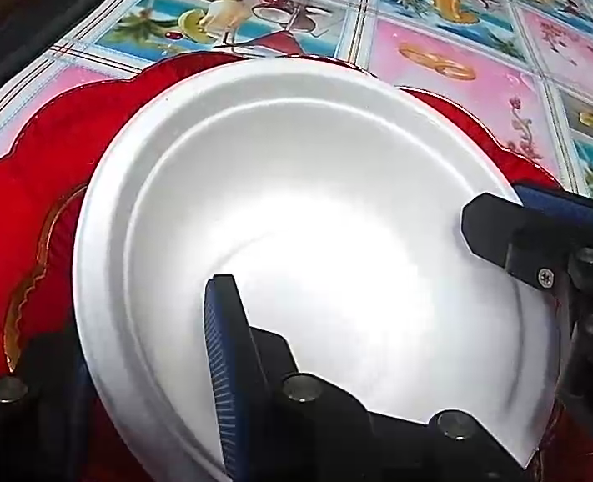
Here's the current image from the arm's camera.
Let me know the depth of the spot at (486, 384). Use centimeters.
=> ~13.6 centimeters
Give me the direct distance from the spot at (57, 56) to the spot at (591, 173). Use centimeters.
=> ~32.0 centimeters
Is distance camera to the spot at (428, 258) smaller than 20 centimeters?
=> yes
